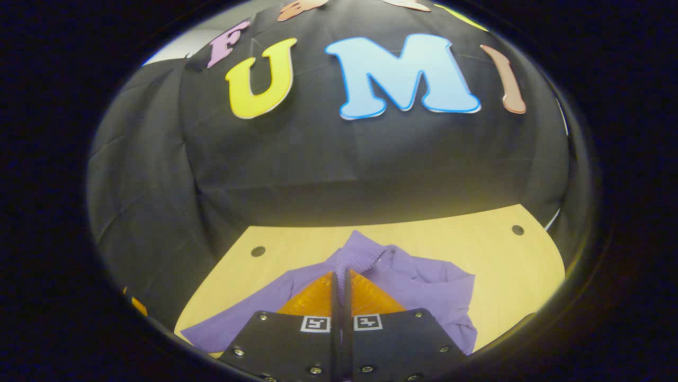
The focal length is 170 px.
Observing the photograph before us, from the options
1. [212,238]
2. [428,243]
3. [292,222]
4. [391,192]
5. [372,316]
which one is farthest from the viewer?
[212,238]

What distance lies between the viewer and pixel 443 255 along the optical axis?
0.335 metres

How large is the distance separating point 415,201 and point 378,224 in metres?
0.140

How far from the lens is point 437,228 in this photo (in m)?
0.430

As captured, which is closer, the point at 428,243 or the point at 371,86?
the point at 371,86

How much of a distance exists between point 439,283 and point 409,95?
18.54 inches

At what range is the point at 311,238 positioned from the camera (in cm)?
50.3

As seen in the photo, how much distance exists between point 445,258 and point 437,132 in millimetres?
347

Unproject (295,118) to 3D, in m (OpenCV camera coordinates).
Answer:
(-0.121, -0.240, 0.413)

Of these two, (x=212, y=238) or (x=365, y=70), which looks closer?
(x=365, y=70)

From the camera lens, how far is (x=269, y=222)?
61.2cm

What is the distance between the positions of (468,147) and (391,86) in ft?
0.882

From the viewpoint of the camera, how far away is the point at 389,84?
311 millimetres

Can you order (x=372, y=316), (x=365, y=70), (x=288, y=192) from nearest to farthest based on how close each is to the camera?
1. (x=372, y=316)
2. (x=365, y=70)
3. (x=288, y=192)

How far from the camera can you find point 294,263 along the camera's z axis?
0.414 meters

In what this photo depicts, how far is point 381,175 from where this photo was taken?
17.23 inches

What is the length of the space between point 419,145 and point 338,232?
1.202 feet

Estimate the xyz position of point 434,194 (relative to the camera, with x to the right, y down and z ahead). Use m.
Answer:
(0.271, -0.003, 0.434)

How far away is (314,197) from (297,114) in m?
0.278

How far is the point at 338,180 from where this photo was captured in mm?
471

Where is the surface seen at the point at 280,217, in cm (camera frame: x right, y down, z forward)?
(-21.3, 9.2, 58.5)

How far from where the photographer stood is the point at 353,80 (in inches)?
12.98

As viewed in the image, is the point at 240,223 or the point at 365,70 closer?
the point at 365,70
